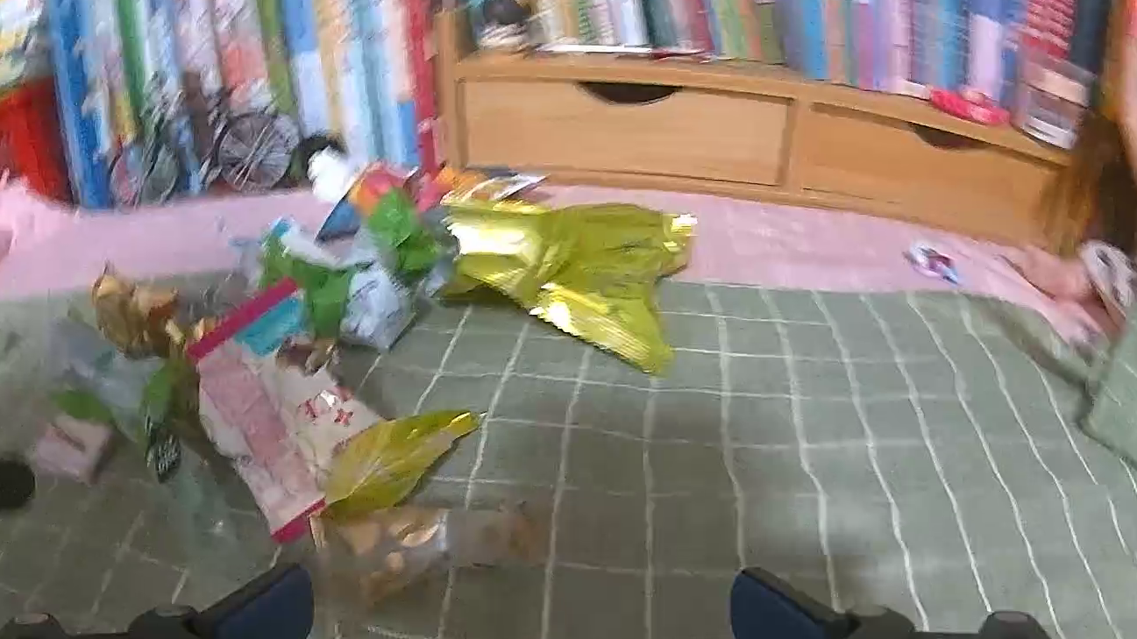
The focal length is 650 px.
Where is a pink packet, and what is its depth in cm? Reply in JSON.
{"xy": [266, 415], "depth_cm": 19.7}
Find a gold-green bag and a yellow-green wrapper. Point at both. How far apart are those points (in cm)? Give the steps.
Gold-green bag: at (580, 269), depth ≈ 26.0 cm
Yellow-green wrapper: at (396, 455), depth ≈ 20.7 cm
Offset across the image ≈ 9.6 cm
Depth offset = 26.0 - 20.7 = 5.3 cm
Total distance = √(offset across the image² + depth offset²) = √(9.6² + 5.3²) = 11.0 cm
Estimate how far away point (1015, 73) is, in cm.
34.7
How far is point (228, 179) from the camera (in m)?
0.470
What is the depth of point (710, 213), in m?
0.392
